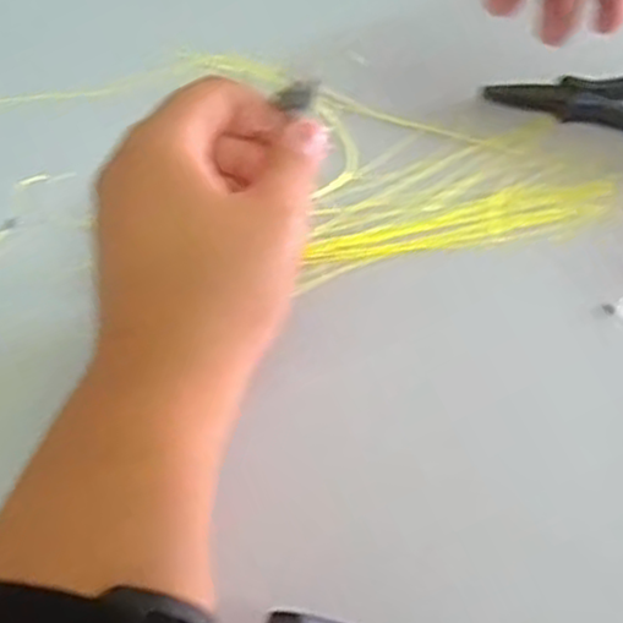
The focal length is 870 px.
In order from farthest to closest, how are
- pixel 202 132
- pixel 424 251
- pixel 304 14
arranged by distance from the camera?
1. pixel 304 14
2. pixel 424 251
3. pixel 202 132

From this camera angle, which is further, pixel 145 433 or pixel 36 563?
pixel 145 433

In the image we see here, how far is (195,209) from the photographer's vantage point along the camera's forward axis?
0.889 ft

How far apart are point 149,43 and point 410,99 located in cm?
25.9

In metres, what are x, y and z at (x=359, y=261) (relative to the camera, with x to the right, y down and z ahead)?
(0.020, -0.021, 0.365)

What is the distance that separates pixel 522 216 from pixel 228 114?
0.483 ft

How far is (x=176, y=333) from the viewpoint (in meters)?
0.255

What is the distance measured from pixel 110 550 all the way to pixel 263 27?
696mm

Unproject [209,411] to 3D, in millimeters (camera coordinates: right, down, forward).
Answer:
(-30, 30, 258)

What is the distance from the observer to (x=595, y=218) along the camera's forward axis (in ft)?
1.262

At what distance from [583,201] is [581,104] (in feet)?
0.216

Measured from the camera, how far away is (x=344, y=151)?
40.9 centimetres

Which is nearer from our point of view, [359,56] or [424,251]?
[424,251]

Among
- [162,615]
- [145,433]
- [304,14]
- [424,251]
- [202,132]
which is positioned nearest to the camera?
[162,615]

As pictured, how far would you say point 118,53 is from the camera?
2.504 ft

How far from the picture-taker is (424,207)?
1.272ft

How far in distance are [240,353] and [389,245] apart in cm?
12.4

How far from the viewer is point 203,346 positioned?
25.9 cm

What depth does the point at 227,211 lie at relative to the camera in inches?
10.80

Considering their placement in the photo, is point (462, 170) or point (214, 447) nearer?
point (214, 447)

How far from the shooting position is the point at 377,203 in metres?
0.387

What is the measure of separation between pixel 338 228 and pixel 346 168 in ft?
0.149

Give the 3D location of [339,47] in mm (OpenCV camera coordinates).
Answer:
(27, -259, 845)
